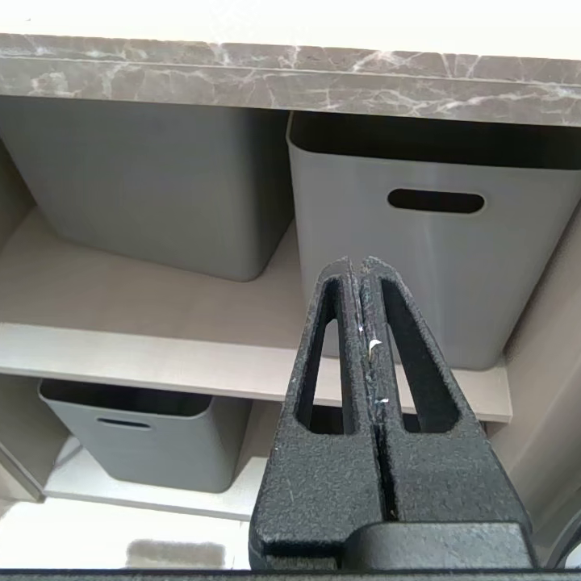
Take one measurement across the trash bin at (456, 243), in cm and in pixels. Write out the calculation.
Actual size ≈ 23.2 cm
Edges: (299, 234), (552, 249)
Apparent size = √((552 - 299)² + (249 - 234)²) = 253 px
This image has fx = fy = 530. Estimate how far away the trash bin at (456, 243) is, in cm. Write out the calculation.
Depth = focal length · actual size / apparent size = 530 · 23.2 / 253 = 48.6 cm
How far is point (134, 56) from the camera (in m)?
0.28
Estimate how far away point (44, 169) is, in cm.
67.2
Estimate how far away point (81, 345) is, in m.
0.67
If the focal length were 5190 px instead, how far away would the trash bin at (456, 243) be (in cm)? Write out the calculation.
Depth = focal length · actual size / apparent size = 5190 · 23.2 / 253 = 475.9 cm
